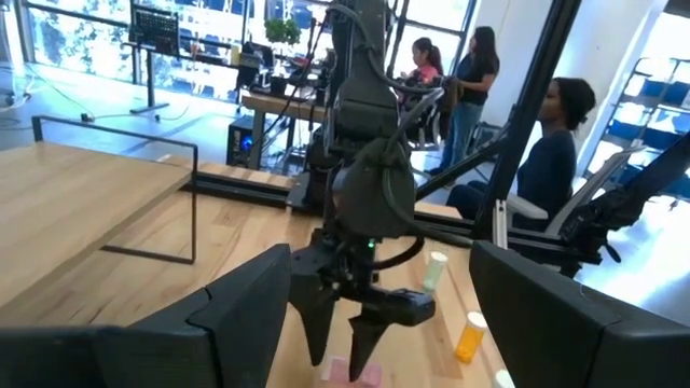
From the wrist camera view, is the small orange bottle at [475, 328] on the gripper's left side?
no
How far must the jaws travel forward to reach the level of the small orange bottle at [475, 328]? In cm, please.
24.5
